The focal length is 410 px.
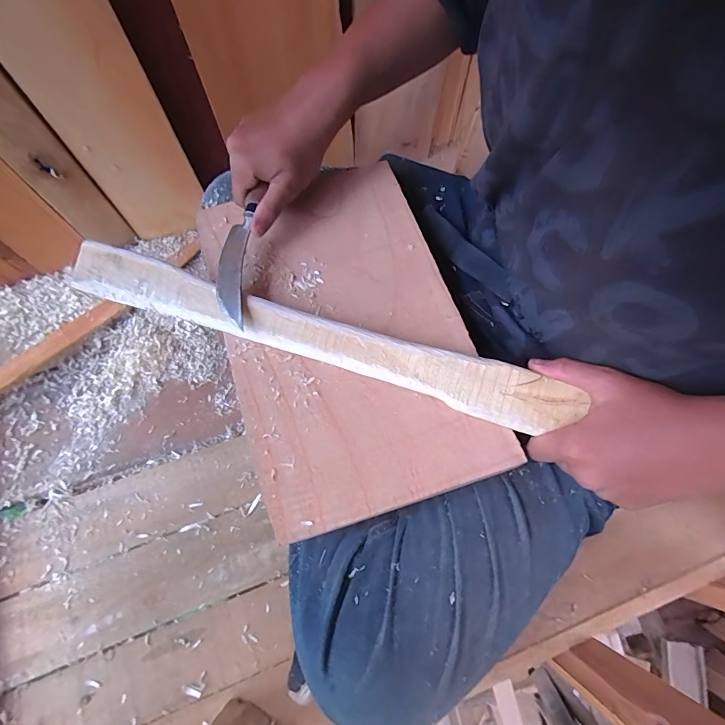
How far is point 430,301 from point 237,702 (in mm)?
460

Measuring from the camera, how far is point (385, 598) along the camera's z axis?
28.5cm

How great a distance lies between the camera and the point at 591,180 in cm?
21.1

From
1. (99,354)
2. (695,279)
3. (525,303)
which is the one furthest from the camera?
(99,354)

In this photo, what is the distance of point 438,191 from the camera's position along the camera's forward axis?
481 mm

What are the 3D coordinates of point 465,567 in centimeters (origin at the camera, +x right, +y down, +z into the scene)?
(7.5, 14.9, 30.1)

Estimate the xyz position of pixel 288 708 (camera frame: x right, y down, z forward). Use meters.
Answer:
(-0.081, 0.375, 0.449)

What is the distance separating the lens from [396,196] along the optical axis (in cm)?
42.0

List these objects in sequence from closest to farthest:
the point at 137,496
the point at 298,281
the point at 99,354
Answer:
1. the point at 298,281
2. the point at 137,496
3. the point at 99,354

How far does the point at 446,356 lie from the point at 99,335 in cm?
50.4

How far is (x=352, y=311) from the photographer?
37.2 cm

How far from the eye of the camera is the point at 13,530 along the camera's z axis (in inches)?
19.74

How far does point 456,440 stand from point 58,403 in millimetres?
538

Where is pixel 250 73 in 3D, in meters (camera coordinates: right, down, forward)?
(-0.134, -0.345, 0.494)

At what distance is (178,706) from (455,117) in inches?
34.64

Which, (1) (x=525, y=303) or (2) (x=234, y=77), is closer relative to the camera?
(1) (x=525, y=303)

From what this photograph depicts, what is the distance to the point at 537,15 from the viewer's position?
0.713 feet

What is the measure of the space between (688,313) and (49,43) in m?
0.598

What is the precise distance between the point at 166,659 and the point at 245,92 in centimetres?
66.9

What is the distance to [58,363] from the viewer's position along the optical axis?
568 millimetres

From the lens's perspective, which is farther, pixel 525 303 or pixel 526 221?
pixel 525 303

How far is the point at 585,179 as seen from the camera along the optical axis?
21.4 cm
